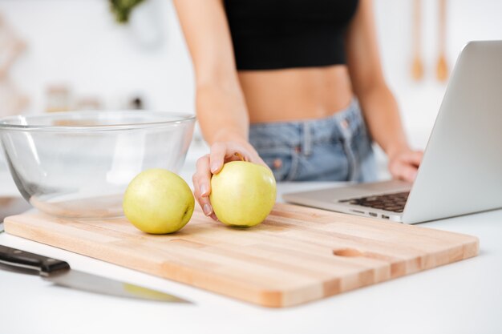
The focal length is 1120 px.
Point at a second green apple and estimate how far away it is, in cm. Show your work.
Position in the image: (243, 193)
Edge pixels: (216, 215), (271, 171)
Span in the image = √((271 − 216)² + (215 − 171)²) = 70 px
True span ≈ 8.6 cm
Depth = focal length × true span ÷ span in the image = 1120 × 8.6 ÷ 70 = 137.6 cm
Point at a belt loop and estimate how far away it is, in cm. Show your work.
Position in the image: (306, 139)
Edge pixels: (306, 122), (307, 155)
Span in the image = √((307 − 306)² + (155 − 122)²) = 33 px
True span ≈ 6.0 cm
Depth = focal length × true span ÷ span in the image = 1120 × 6.0 ÷ 33 = 203.6 cm
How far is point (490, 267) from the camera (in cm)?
125.6
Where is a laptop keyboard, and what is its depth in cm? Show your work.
Position in the image: (382, 201)
Edge pixels: (340, 201), (406, 200)
Span in the image = √((406 − 340)² + (201 − 200)²) = 66 px
True span ≈ 9.1 cm
Depth = focal length × true span ÷ span in the image = 1120 × 9.1 ÷ 66 = 154.4 cm
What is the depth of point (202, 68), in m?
1.793
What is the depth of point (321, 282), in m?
1.145
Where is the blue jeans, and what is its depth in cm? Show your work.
Position in the image: (318, 147)
Edge pixels: (249, 141), (371, 149)
Span in the image = √((371 − 249)² + (149 − 141)²) = 122 px
True span ≈ 22.0 cm
Depth = focal length × true span ÷ span in the image = 1120 × 22.0 ÷ 122 = 202.0 cm
